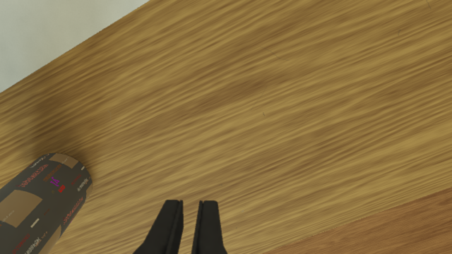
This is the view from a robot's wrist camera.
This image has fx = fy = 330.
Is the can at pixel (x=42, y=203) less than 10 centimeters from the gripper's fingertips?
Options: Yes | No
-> No
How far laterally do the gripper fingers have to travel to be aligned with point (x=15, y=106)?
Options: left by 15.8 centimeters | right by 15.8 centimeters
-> left by 15.8 centimeters
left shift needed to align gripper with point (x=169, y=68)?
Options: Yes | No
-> Yes
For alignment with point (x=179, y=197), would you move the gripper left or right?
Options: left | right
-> left
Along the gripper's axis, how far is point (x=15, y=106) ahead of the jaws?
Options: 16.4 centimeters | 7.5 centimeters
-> 16.4 centimeters
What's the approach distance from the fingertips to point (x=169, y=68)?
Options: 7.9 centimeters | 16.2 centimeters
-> 16.2 centimeters
